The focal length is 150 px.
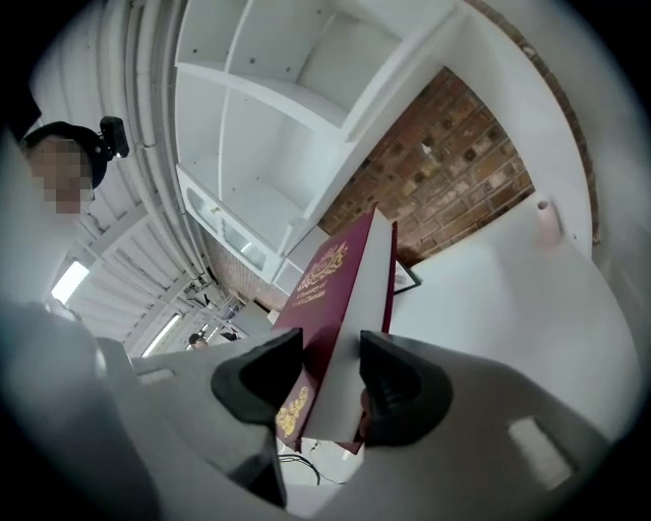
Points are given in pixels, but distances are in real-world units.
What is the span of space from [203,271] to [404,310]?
299.1 centimetres

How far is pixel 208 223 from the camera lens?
25.34 inches

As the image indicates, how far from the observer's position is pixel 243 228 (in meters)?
0.50

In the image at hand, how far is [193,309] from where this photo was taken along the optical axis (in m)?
3.30

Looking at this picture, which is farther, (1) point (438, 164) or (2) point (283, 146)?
(2) point (283, 146)

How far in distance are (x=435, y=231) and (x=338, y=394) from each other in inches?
25.15

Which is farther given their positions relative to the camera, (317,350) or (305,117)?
(305,117)

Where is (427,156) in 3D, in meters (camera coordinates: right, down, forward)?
(0.308, -0.317, 0.384)

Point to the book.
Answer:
(341, 290)

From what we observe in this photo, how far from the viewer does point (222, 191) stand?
44.8 centimetres

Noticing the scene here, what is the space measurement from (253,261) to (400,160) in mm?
712

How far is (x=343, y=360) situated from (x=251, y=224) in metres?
0.55

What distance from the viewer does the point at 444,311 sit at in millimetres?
429

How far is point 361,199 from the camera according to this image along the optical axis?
589 mm

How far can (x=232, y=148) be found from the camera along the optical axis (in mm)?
350

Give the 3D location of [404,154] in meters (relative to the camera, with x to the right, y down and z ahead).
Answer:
(0.241, -0.332, 0.414)

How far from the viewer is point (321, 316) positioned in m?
0.11

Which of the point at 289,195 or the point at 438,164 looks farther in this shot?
the point at 289,195
